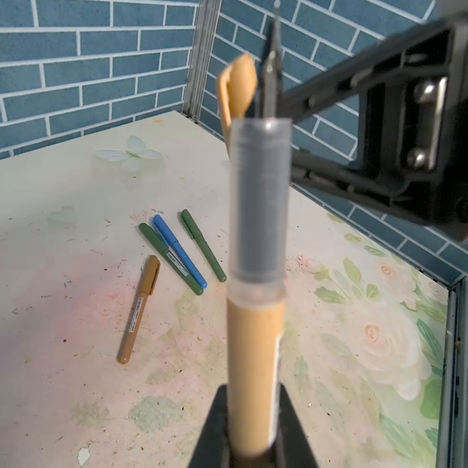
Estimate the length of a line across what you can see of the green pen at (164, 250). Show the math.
Physical span ≈ 13.9 cm
Edge pixels: (141, 223), (201, 294)
Span in the image = √((201 - 141)² + (294 - 223)²) = 93 px
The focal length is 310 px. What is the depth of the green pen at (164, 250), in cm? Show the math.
Distance from the camera = focal length × physical span / span in the image = 310 × 13.9 / 93 = 46.3 cm
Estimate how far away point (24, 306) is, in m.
0.34
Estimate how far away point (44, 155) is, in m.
0.51
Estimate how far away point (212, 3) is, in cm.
65.4
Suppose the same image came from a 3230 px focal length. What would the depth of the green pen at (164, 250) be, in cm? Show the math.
Distance from the camera = focal length × physical span / span in the image = 3230 × 13.9 / 93 = 482.8 cm
